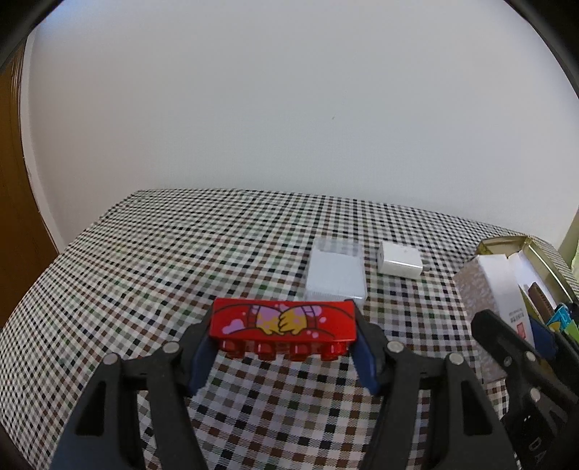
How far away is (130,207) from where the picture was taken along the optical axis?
1.507 feet

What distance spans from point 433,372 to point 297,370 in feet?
0.446

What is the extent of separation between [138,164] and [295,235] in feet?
1.650

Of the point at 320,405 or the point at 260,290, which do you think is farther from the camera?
the point at 260,290

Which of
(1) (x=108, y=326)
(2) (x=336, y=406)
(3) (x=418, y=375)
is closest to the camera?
(3) (x=418, y=375)

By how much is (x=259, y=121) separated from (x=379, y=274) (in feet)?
1.182

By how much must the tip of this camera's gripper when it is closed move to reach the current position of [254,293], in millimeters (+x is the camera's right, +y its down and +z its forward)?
(-30, 23, 121)

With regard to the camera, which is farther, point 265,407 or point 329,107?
point 329,107

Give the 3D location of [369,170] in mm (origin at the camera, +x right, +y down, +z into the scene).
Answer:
(180, -150, 413)

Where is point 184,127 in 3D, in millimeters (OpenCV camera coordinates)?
(-224, -268, 429)

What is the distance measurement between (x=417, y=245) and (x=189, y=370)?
364 millimetres

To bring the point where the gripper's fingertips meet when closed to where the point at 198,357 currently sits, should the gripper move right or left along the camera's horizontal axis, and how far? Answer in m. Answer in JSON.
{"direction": "left", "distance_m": 0.033}

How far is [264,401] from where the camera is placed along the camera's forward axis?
14.9cm

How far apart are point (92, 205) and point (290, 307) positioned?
953 millimetres

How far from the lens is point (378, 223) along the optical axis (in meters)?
0.374

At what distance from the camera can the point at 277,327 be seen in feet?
0.305

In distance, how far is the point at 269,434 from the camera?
0.125 meters

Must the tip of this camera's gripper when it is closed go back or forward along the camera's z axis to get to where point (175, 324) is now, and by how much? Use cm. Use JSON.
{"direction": "forward", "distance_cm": 8.0}

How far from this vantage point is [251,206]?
0.429m

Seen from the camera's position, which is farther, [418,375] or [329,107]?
[329,107]

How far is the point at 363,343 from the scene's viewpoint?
0.083 metres

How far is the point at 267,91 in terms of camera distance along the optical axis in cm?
36.4

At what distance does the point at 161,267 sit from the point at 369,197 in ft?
1.371

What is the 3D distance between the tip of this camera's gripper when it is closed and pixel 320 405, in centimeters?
10.3

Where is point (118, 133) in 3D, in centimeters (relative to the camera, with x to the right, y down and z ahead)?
(-47.3, -31.9, 45.7)

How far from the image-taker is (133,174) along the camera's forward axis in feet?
1.730

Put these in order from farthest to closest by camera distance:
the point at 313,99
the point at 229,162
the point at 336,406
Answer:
the point at 229,162 → the point at 313,99 → the point at 336,406
